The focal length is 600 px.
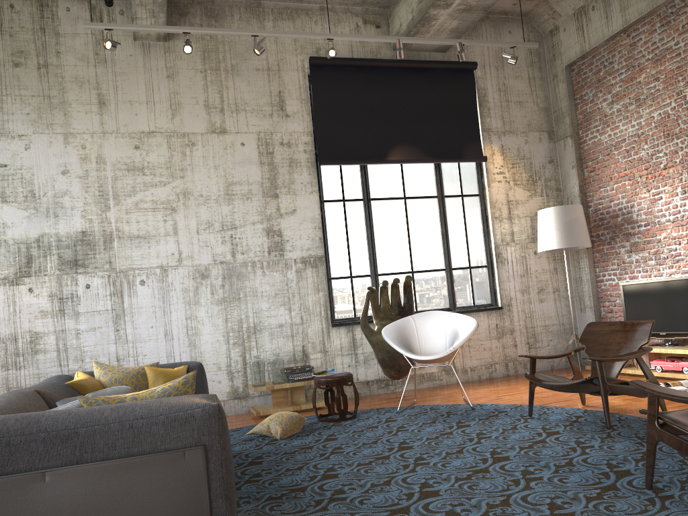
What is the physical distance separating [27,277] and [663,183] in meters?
7.58

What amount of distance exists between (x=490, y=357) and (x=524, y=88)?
4016 millimetres

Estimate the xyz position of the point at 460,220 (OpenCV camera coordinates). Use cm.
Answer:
(166, -81, 850)

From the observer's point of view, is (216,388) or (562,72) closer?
(216,388)

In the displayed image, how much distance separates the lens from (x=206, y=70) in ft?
24.7

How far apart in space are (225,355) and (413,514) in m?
4.49

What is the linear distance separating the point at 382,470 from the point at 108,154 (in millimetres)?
5115

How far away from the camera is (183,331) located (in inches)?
283

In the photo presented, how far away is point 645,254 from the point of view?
300 inches

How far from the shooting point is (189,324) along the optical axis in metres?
7.21

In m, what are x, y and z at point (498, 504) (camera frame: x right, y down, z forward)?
(0.84, 1.23, 3.23)

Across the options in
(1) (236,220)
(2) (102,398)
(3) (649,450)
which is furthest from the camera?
(1) (236,220)

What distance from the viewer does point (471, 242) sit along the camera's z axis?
27.9 ft

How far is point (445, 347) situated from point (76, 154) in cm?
485

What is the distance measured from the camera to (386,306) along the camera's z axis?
749 cm

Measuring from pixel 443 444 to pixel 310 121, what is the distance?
15.7 feet

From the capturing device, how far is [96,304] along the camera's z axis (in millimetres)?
6926

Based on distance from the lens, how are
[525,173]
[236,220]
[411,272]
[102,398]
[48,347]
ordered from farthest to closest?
[525,173]
[411,272]
[236,220]
[48,347]
[102,398]

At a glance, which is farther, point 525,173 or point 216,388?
point 525,173

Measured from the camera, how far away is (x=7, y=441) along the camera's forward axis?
2.18m

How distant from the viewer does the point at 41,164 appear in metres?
6.88

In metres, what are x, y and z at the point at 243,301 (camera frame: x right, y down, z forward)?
(-1.25, 0.30, 7.42)
